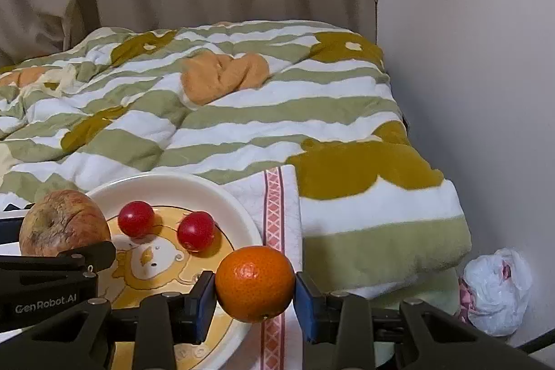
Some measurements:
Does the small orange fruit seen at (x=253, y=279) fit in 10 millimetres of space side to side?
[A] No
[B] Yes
A
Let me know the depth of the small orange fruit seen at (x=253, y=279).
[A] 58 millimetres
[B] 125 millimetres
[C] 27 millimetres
B
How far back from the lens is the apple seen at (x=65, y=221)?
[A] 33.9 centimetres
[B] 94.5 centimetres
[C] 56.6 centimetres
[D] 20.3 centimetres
D
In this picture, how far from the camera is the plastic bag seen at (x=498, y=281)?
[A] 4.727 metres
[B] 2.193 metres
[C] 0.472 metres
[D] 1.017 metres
C
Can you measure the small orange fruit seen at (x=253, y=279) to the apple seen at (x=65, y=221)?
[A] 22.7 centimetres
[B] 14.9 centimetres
B
